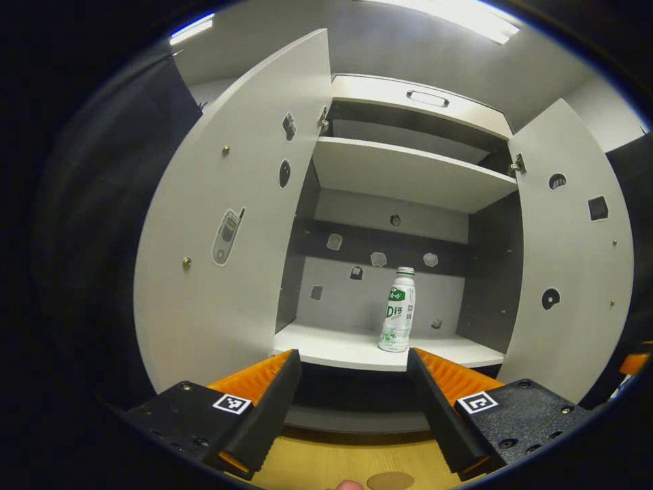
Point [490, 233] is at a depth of 464 mm.
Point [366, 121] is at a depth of 488 mm.
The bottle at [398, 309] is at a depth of 401 mm.
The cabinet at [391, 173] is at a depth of 490 mm.
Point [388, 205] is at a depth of 636 mm.
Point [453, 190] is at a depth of 482 mm.
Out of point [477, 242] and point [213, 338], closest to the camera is point [213, 338].
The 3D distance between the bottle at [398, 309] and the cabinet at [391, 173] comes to 360 mm.
